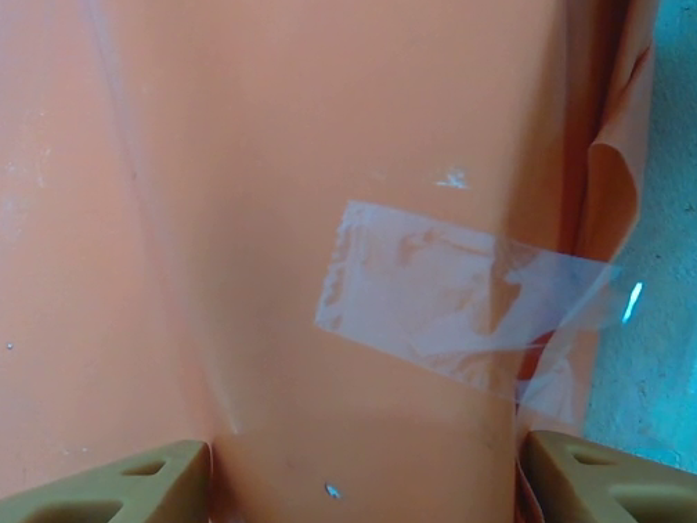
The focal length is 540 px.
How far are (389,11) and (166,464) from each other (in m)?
0.077

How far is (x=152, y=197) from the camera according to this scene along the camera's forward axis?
10.5 centimetres

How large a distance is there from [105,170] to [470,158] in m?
0.084

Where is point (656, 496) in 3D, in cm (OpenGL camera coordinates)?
(4.1, -3.1, -7.0)

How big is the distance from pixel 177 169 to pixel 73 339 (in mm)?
48

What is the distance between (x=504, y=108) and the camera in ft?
0.243

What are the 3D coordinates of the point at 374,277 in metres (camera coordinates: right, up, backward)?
(0.004, -0.002, -0.078)

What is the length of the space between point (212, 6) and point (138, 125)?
28 millimetres

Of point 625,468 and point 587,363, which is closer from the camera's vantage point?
point 625,468

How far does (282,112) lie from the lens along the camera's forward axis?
0.296ft

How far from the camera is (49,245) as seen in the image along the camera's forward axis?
129mm

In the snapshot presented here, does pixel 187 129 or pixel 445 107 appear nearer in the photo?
pixel 445 107

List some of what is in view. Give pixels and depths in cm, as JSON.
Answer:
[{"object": "thin bright orange paper sheet", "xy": [339, 112], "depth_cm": 8.6}]

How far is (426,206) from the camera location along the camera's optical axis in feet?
0.252

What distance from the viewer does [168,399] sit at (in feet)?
0.327

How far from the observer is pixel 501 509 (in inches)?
2.79

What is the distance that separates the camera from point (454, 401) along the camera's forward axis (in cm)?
7.1

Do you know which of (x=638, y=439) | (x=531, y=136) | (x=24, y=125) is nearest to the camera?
(x=531, y=136)
